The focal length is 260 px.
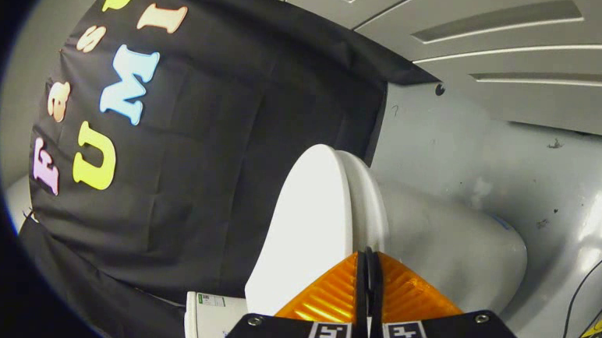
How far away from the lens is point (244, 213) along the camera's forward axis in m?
1.084

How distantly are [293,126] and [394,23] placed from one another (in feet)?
2.806

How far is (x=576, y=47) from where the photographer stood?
8.6 cm

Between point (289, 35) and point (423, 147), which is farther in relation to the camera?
point (289, 35)

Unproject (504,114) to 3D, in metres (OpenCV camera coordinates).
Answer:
(0.398, -0.123, 0.379)

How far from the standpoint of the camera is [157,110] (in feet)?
3.336

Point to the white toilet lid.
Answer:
(303, 233)

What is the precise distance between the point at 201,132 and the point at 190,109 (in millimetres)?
127

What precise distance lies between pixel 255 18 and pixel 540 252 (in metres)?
1.401

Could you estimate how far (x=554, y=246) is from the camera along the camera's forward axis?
288 millimetres

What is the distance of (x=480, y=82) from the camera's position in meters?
0.293

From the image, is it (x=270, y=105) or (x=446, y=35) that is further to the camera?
(x=270, y=105)

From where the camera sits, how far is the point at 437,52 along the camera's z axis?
266 mm

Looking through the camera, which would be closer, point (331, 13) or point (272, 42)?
point (331, 13)

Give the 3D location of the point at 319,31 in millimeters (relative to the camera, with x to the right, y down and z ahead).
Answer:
(42, -692, 981)

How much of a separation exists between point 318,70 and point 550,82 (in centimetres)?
100.4

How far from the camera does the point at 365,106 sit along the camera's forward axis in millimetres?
1105

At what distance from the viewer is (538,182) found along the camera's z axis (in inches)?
14.07
